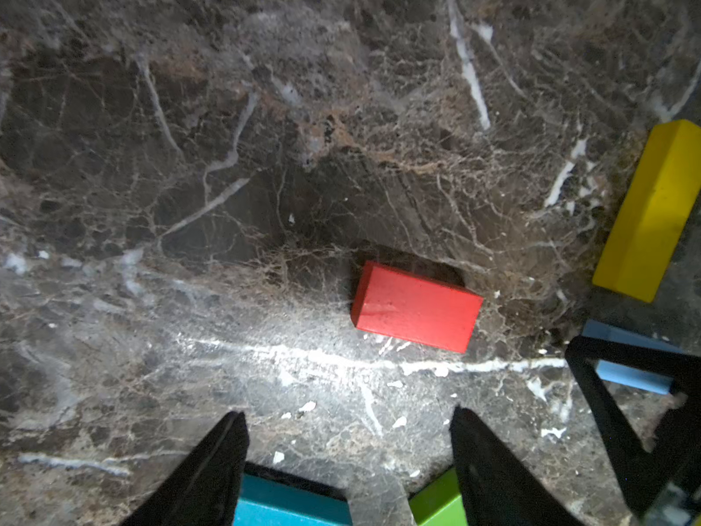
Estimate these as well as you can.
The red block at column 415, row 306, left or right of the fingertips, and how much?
Roughly 3.4 centimetres right.
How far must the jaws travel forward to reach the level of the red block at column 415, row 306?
Roughly 5.3 centimetres ahead of the tips.
